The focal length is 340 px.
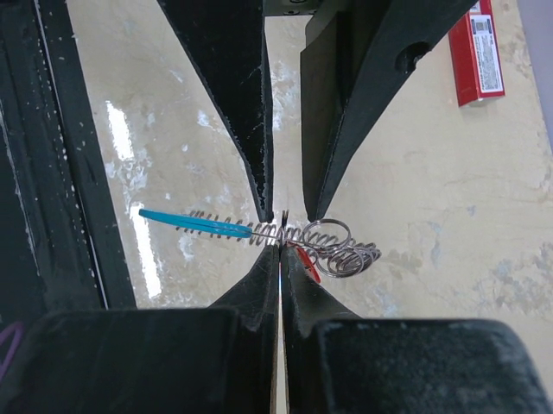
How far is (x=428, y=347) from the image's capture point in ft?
0.10

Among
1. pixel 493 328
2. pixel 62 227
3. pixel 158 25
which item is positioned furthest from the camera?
pixel 158 25

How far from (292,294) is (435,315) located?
511 millimetres

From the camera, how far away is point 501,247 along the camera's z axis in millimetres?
549

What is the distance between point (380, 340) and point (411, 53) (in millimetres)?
76

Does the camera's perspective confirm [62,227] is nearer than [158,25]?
Yes

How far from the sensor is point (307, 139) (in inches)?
5.48

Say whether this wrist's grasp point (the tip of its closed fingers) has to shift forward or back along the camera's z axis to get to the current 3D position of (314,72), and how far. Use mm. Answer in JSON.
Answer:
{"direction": "back", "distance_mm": 27}

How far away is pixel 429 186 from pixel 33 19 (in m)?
0.60

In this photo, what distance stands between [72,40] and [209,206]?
286 mm

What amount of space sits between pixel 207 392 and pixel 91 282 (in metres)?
0.48

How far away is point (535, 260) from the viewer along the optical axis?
1.835 feet

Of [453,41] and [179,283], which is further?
[453,41]

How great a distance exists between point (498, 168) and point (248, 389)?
0.62 m

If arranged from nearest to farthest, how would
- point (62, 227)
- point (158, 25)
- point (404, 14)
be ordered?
point (404, 14), point (62, 227), point (158, 25)

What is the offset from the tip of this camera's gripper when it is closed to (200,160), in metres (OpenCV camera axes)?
(-0.114, -0.089, 0.321)

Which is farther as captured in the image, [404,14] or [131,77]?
[131,77]

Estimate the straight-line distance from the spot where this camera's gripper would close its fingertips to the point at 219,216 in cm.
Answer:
33.4

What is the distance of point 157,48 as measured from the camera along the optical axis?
1.529 ft

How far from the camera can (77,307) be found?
43.2cm

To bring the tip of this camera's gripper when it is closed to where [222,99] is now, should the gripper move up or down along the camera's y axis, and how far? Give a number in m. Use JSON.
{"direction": "up", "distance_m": 0.048}

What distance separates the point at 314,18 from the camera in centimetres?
11.9

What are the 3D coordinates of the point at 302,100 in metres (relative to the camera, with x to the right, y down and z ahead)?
(0.008, -0.047, 0.142)

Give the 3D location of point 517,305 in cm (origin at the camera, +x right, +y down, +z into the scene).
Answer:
(38.3, 15.3, 55.0)

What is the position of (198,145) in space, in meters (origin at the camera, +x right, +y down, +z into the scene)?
(-0.118, -0.093, 0.470)

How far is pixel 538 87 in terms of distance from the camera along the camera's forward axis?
1.877 feet

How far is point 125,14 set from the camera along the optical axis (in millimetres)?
460
